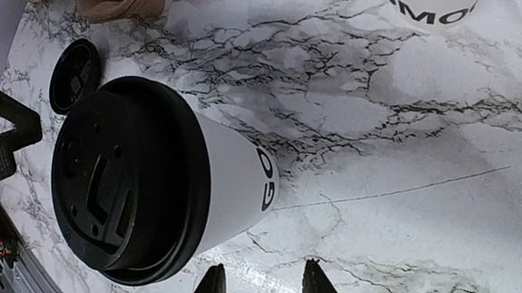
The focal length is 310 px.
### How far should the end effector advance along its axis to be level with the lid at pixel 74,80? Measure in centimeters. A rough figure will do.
25

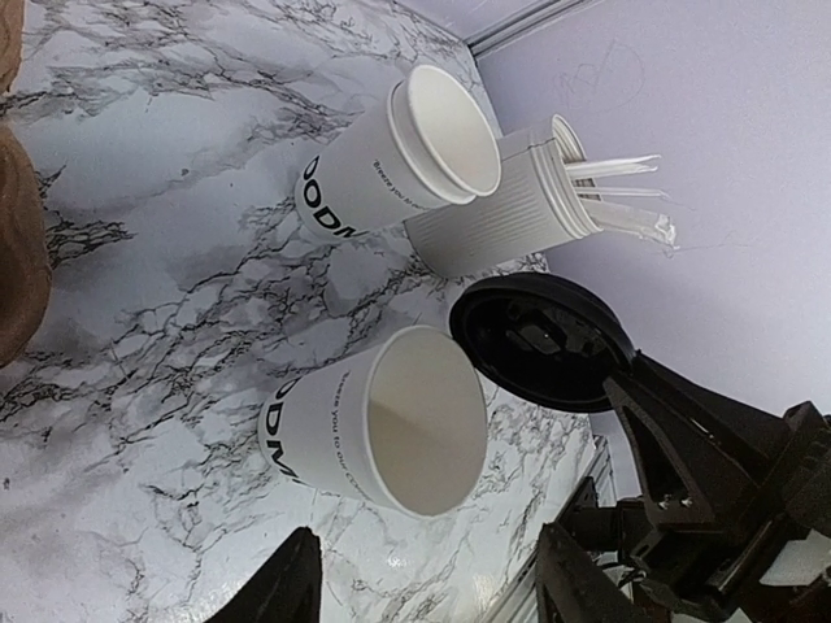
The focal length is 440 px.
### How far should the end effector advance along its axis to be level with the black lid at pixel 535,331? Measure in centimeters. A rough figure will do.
12

